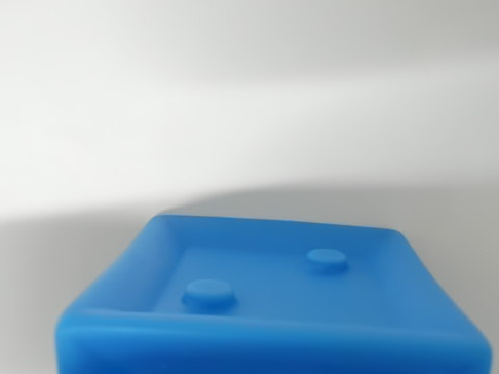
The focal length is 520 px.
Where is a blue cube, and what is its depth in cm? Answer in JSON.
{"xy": [241, 351], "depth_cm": 6.7}
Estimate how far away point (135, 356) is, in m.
0.067
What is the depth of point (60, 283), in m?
0.116
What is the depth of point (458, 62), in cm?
10.2
